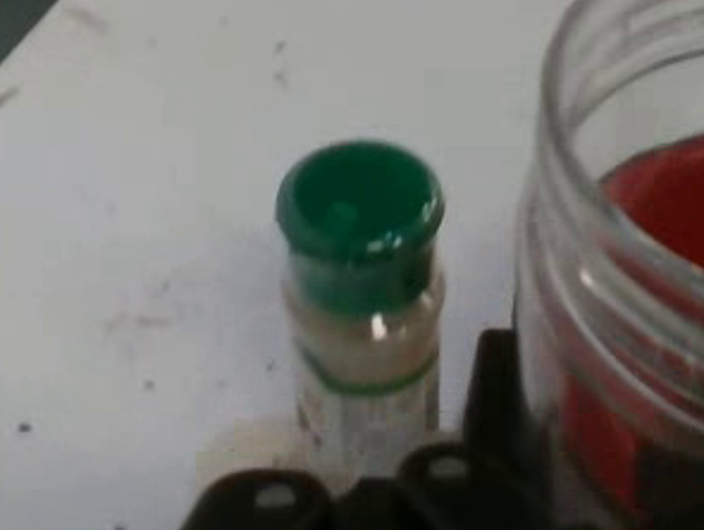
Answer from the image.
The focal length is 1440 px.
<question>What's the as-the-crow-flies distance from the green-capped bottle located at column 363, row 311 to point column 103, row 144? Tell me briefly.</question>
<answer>Just about 20.2 centimeters.</answer>
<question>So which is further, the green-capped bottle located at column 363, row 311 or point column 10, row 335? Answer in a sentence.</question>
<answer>Point column 10, row 335 is the farther one.</answer>
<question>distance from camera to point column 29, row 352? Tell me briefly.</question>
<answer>Approximately 43.7 centimeters.</answer>
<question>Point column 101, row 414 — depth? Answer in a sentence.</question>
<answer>Its depth is about 41.9 centimeters.</answer>
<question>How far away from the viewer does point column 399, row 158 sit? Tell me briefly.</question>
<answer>32.9 centimeters, roughly.</answer>
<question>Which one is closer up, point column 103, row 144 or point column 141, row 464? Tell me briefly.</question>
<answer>Going with point column 141, row 464.</answer>
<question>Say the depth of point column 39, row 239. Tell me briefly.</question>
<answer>Close to 47.0 centimeters.</answer>
